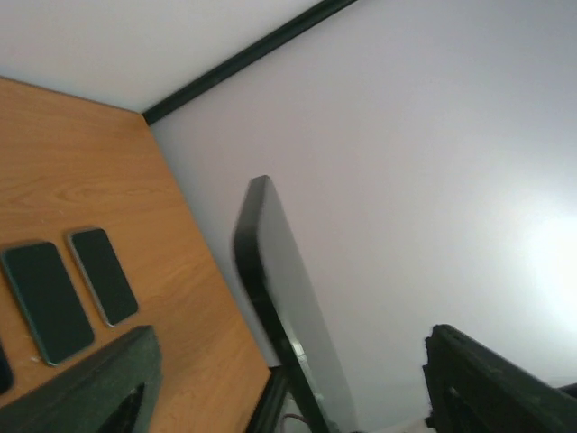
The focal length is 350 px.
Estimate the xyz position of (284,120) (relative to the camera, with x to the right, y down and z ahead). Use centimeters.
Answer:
(-0.3, -23.1, 83.9)

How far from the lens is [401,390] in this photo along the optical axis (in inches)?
33.91

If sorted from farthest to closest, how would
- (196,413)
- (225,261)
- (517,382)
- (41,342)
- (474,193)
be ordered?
(225,261) → (474,193) → (196,413) → (41,342) → (517,382)

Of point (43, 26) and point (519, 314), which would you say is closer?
point (43, 26)

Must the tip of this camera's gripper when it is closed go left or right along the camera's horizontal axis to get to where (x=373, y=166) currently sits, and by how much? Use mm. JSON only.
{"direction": "right", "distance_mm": 201}

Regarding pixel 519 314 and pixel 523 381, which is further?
pixel 519 314

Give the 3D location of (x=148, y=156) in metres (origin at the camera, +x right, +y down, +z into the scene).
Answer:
(-0.308, -0.137, 0.789)

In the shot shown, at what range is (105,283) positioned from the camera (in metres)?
0.511

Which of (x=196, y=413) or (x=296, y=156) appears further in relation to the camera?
(x=296, y=156)

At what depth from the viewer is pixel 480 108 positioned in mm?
752

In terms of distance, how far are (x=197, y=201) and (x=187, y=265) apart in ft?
0.707

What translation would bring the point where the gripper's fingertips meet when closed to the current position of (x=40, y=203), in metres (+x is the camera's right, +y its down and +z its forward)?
(-0.338, -0.054, 0.383)

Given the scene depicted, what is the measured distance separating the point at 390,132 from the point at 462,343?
0.776 metres

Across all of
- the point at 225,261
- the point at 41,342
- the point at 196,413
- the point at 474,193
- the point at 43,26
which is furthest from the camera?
the point at 225,261

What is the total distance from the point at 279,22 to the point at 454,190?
1.758 feet

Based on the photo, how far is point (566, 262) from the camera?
75.3cm

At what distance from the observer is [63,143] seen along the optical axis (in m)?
0.567

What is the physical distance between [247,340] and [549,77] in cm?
86.7

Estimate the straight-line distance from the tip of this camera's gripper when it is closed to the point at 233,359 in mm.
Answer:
710

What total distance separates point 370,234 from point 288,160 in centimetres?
26.3

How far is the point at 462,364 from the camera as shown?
0.243 ft

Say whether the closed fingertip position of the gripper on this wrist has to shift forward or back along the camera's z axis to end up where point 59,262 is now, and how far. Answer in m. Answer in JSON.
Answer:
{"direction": "forward", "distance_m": 0.359}

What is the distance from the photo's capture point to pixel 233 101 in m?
0.856

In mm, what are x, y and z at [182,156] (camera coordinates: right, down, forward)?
(-262, -155, 897)

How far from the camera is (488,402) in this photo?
0.066m

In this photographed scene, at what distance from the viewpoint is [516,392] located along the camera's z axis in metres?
0.059

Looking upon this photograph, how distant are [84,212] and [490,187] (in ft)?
2.611
